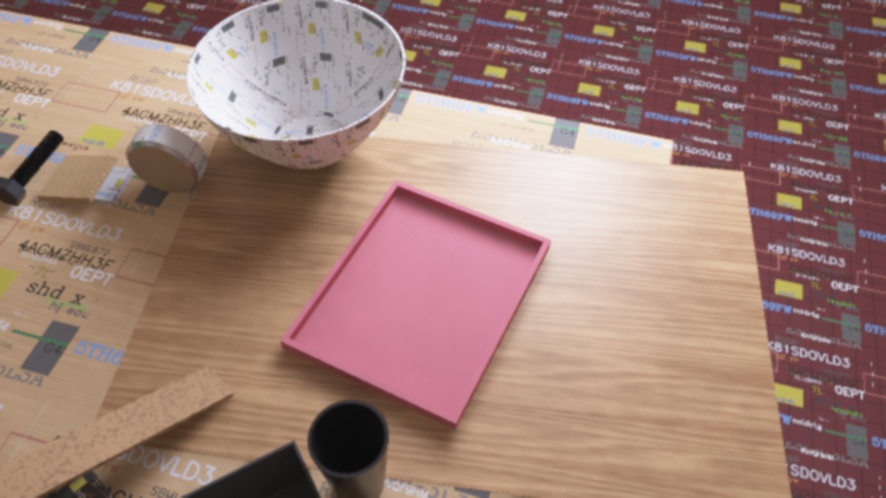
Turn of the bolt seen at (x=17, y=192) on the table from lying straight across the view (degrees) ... 73°
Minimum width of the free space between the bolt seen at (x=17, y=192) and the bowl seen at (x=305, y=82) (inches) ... 8.3 inches
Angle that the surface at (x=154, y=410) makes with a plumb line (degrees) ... 66°
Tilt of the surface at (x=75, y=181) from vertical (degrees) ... 80°
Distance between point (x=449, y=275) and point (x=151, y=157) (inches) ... 14.2 inches
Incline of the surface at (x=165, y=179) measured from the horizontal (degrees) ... 90°
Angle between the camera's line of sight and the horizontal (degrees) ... 54°
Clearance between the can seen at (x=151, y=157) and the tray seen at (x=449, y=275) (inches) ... 7.7 inches
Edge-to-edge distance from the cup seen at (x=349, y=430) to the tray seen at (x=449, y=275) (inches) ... 2.4 inches
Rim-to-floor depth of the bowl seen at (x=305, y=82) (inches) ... 4.8 inches
